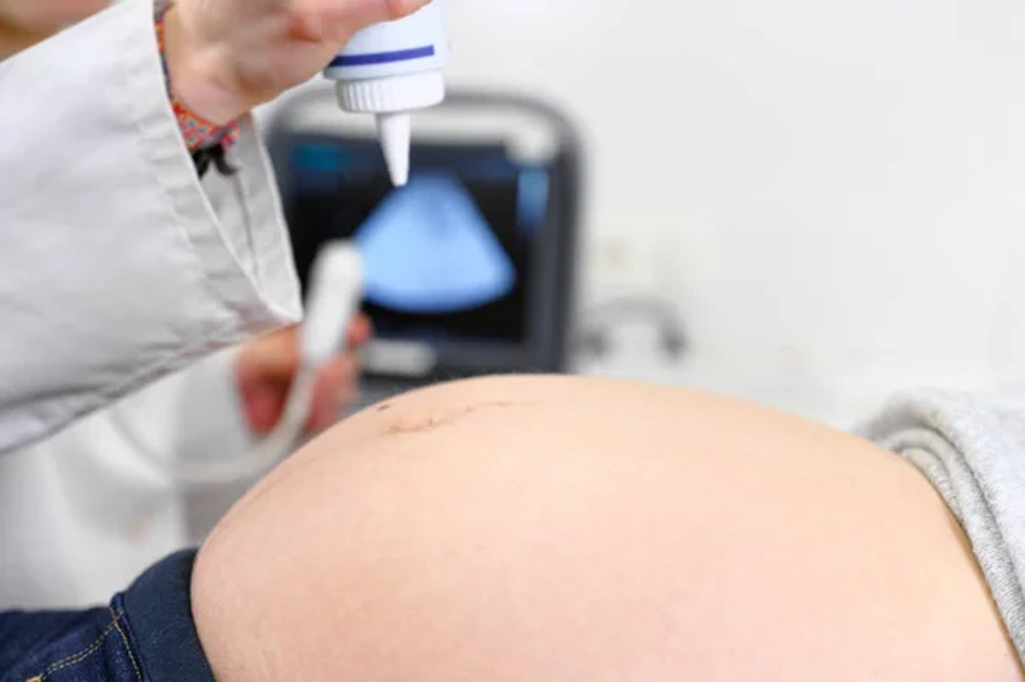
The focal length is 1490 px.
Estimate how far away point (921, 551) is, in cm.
57.7
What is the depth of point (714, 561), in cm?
56.5
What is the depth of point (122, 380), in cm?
62.8
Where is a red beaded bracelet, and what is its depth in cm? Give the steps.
Pixel: (188, 118)
Edge pixels: (156, 17), (222, 149)
Apparent size = √((222 - 156)² + (149 - 17)²) = 148 px
True size ≈ 6.0 cm
Distance from the camera = focal length × true size / apparent size = 1490 × 6.0 / 148 = 60.4 cm
